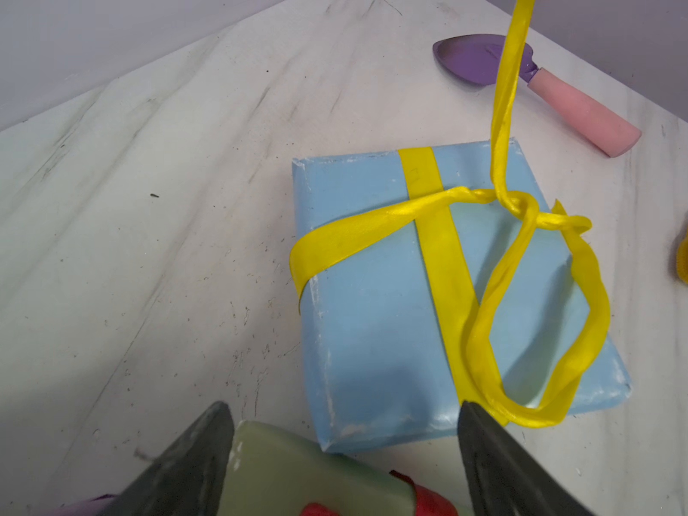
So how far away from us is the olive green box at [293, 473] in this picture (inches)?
4.6 in.
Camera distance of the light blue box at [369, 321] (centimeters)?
12.5 cm.
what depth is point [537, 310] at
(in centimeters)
12.7 cm.
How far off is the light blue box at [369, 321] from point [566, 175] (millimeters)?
247 mm.
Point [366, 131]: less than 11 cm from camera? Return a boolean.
False
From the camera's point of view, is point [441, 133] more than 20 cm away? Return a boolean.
True
